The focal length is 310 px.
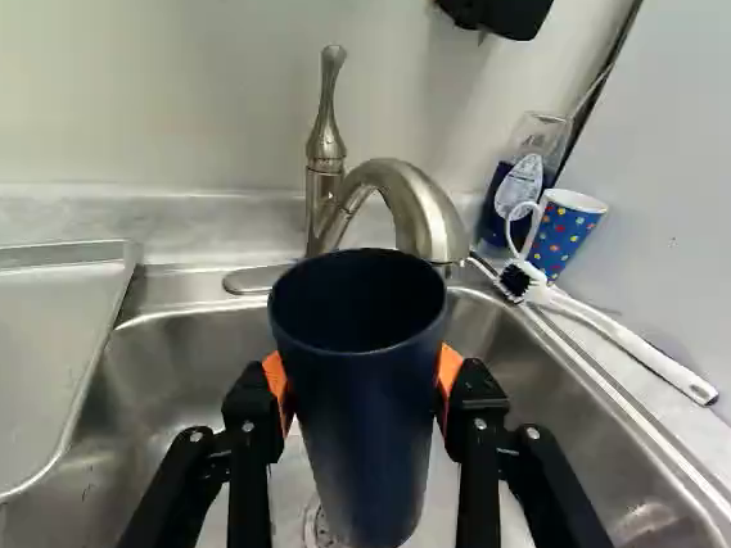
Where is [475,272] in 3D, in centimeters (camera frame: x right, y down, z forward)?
(19.2, -0.1, 53.6)

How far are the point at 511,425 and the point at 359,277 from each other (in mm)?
431

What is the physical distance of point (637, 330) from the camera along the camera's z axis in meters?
0.427

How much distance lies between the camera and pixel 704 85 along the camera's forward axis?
0.357m

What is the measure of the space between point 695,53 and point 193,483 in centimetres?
62.2

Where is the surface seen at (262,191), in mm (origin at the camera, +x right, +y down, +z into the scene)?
(-151, -120, 455)

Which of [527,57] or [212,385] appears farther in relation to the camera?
[527,57]

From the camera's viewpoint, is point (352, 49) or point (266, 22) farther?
point (352, 49)

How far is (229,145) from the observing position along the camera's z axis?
0.415 meters

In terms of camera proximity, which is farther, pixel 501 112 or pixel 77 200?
pixel 501 112

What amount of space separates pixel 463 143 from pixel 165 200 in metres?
0.457

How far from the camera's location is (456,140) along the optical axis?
0.514 metres

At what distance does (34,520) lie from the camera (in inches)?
7.60

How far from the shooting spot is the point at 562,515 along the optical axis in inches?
3.40

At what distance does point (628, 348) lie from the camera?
0.408 meters

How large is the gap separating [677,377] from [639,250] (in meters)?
0.171

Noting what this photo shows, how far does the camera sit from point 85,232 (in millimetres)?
393
